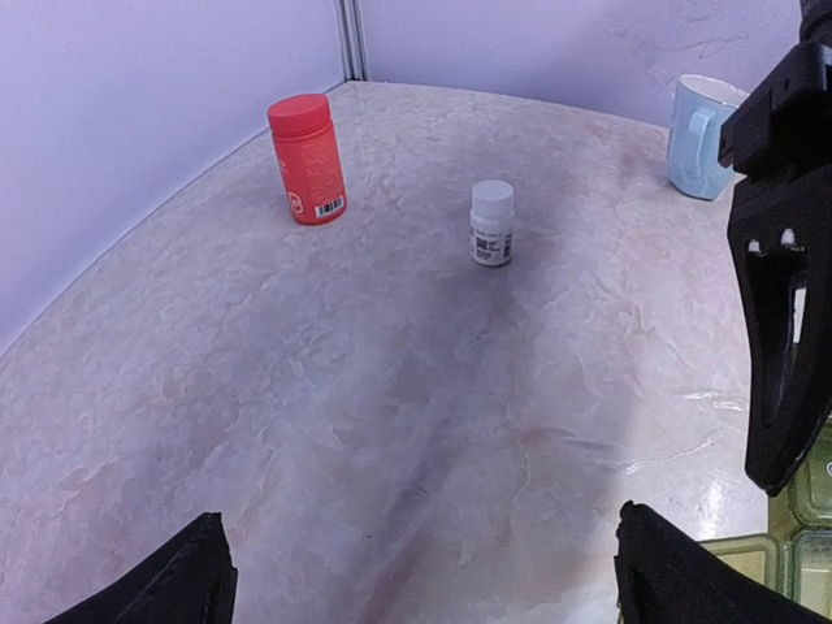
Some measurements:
Give an estimate of the distance between the small white bottle @ <492, 198> and the red bottle @ <302, 117>.

160 millimeters

Measure the width of the red bottle @ <302, 117> from the image.

Around 49 millimeters across.

Jaw opening for the small white bottle @ <492, 198>?

30 millimeters, roughly.

What is the longest measurement of the small white bottle @ <492, 198>?

It comes to about 64 millimeters.

How far does the camera sit from the small white bottle @ <492, 198>?

305 millimeters from the camera.

